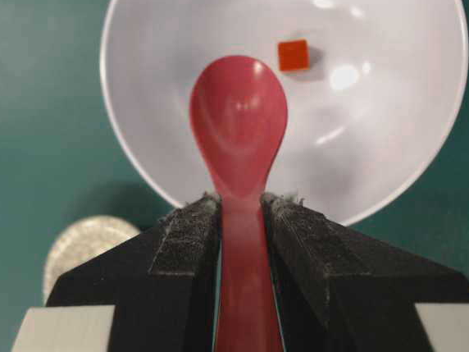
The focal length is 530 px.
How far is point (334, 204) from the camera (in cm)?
23.0
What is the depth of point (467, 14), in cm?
27.5
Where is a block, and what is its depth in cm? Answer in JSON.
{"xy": [293, 55], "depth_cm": 26.5}
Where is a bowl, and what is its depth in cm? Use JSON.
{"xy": [382, 125], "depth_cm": 24.7}
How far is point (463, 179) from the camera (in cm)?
27.6
